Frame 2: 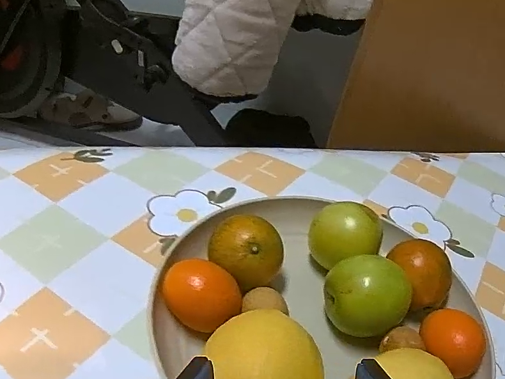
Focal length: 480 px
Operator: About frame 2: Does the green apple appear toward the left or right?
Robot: right
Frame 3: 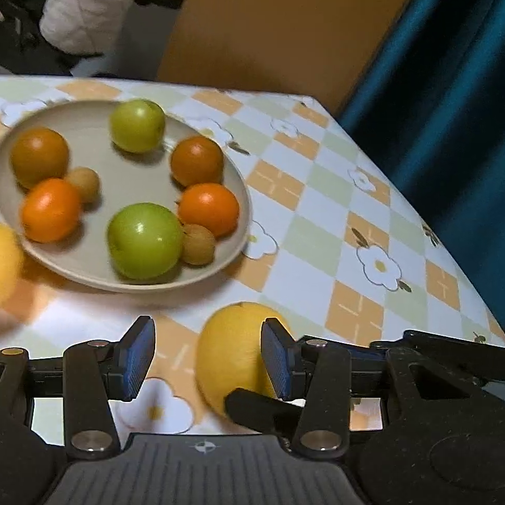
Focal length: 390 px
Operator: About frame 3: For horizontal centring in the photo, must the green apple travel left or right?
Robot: right
